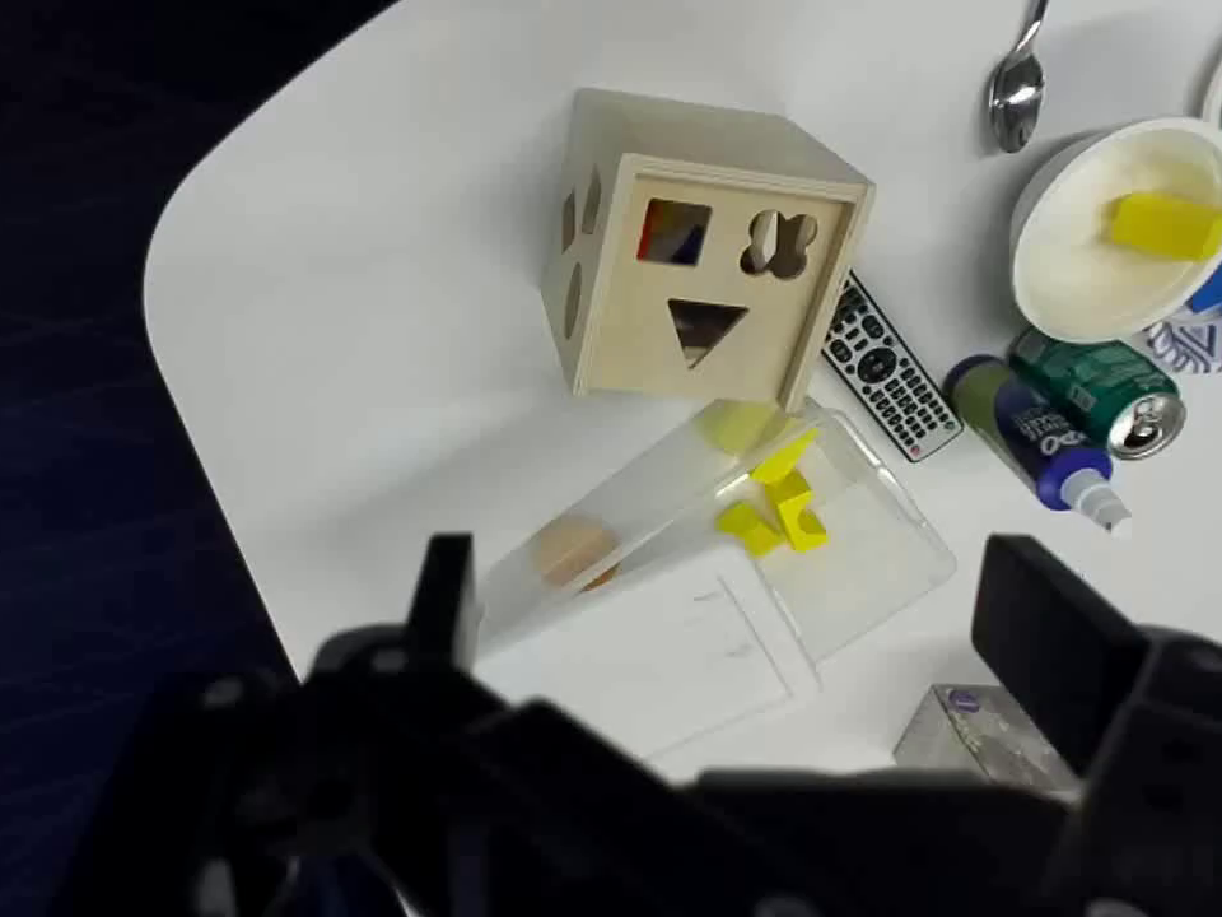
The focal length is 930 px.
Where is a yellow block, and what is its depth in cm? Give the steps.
Location: (1166, 227)
Endpoints: (1161, 257), (1175, 196)
Size in pixels = √((1175 − 1161)² + (257 − 196)²) = 63 px
True size ≈ 4.0 cm
Distance from the camera = focal length × true size / size in pixels = 930 × 4.0 / 63 = 59.0 cm
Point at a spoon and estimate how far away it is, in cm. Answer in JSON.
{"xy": [1018, 74], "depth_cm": 60.2}
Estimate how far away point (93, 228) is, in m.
1.370
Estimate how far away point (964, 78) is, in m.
0.601
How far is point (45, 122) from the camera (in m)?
1.285
